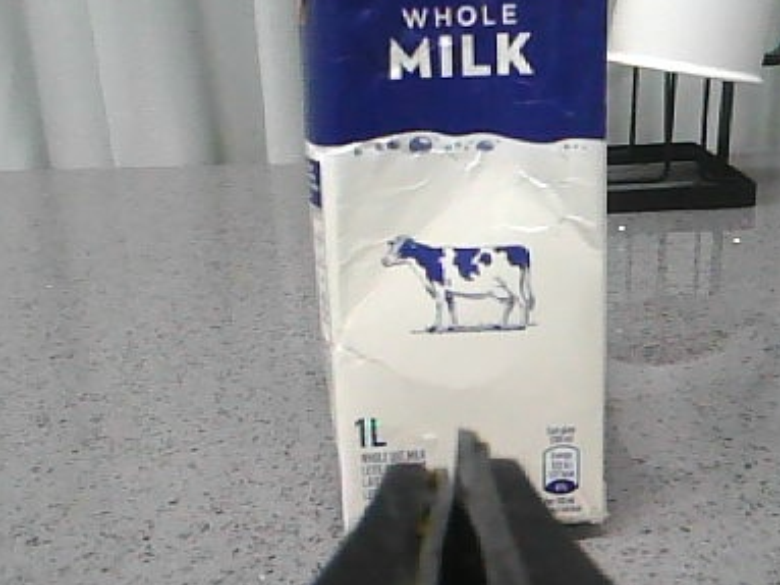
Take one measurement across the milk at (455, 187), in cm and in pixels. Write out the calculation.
Actual size ≈ 7.4 cm
Endpoints: (312, 187), (603, 187)
Apparent size = 603 − 312 = 291 px
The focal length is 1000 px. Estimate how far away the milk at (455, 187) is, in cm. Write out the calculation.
Distance from the camera = focal length × actual size / apparent size = 1000 × 7.4 / 291 = 25.4 cm
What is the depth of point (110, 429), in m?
0.365
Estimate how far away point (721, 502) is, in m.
0.305
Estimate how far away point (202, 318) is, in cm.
46.7
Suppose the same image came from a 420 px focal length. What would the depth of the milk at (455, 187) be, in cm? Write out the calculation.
Distance from the camera = focal length × actual size / apparent size = 420 × 7.4 / 291 = 10.7 cm
